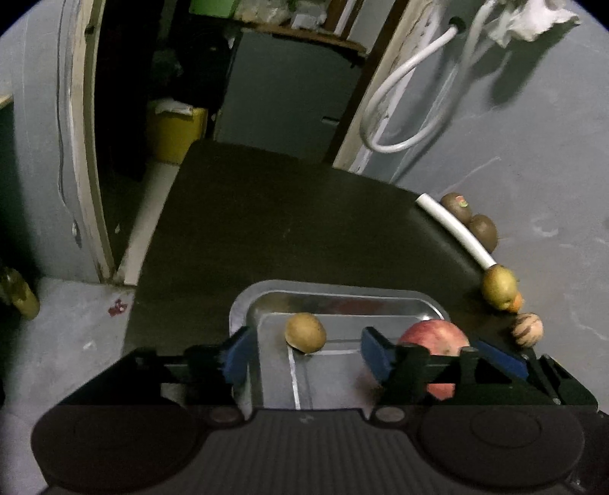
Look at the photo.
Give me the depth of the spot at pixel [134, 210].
The spot at pixel [134, 210] sits about 1130 millimetres away.

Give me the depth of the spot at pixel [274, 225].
The spot at pixel [274, 225] sits about 278 millimetres away.

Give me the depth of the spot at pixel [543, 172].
The spot at pixel [543, 172] sits about 307 millimetres away.

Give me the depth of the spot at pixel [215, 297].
The spot at pixel [215, 297] sits about 204 millimetres away.

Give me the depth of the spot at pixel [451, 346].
The spot at pixel [451, 346] sits about 175 millimetres away.

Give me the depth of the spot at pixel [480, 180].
The spot at pixel [480, 180] sits about 439 millimetres away.

